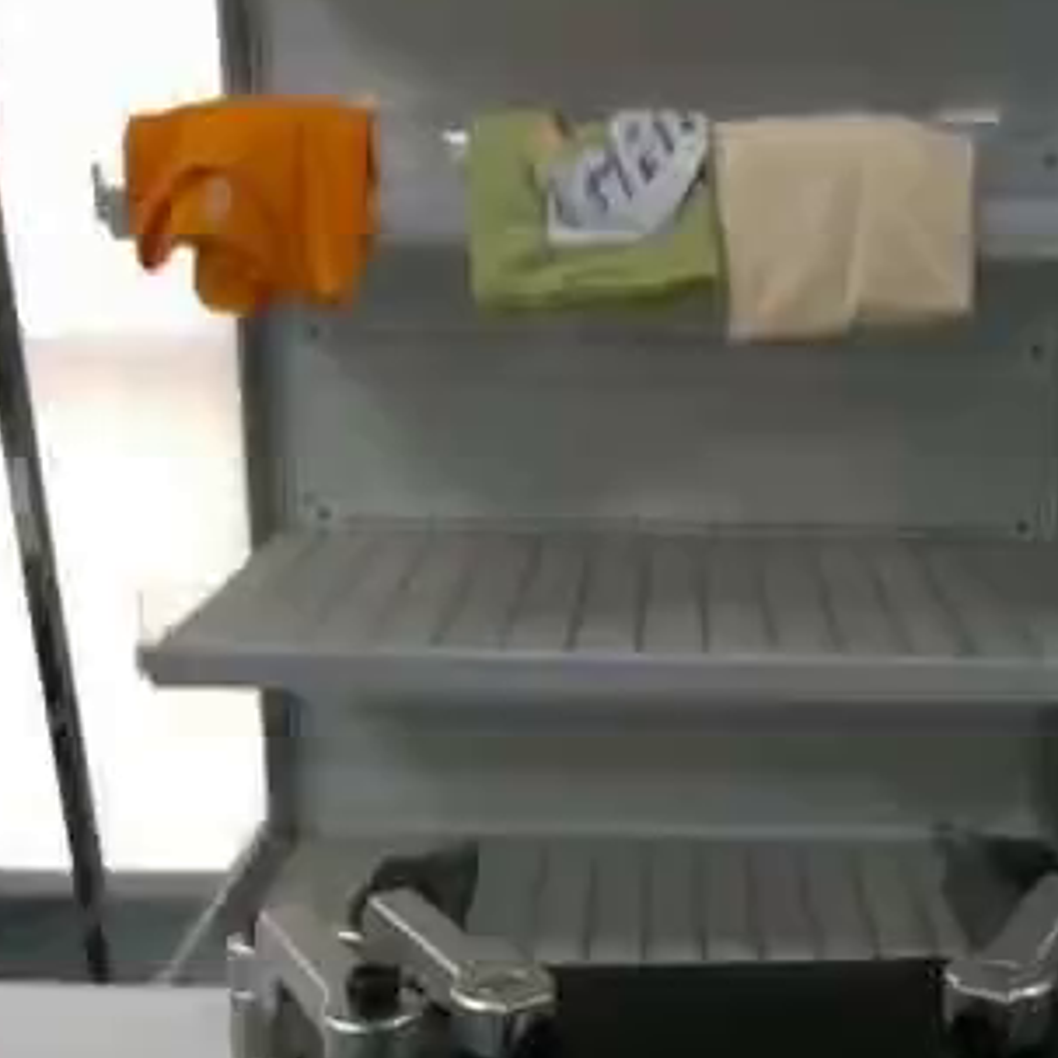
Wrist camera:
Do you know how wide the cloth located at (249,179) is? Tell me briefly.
Approximately 18.3cm.
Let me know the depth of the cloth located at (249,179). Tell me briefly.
Maybe 84.6cm.
